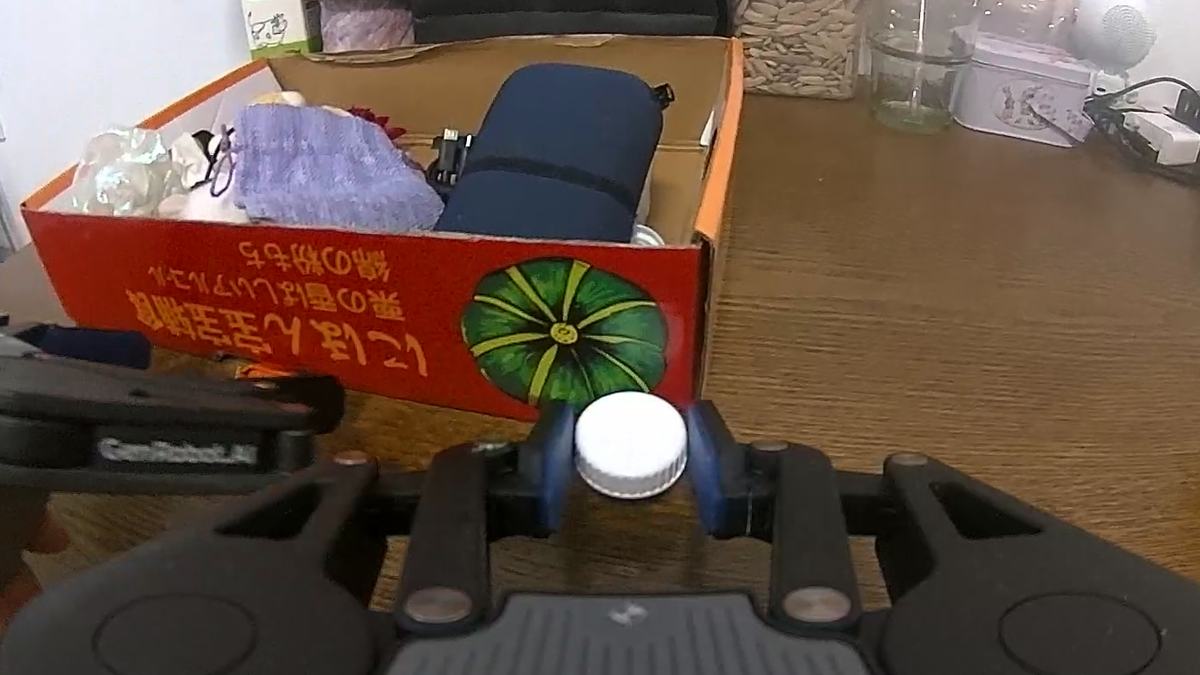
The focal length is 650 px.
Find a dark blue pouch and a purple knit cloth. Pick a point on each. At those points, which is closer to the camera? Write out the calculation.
Dark blue pouch: at (564, 148), depth ≈ 23.6 cm
Purple knit cloth: at (308, 167), depth ≈ 27.4 cm
Compare the depths: 23.6 < 27.4
Closer: dark blue pouch
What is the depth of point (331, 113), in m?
0.296
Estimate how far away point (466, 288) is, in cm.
17.6
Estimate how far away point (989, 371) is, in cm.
21.6
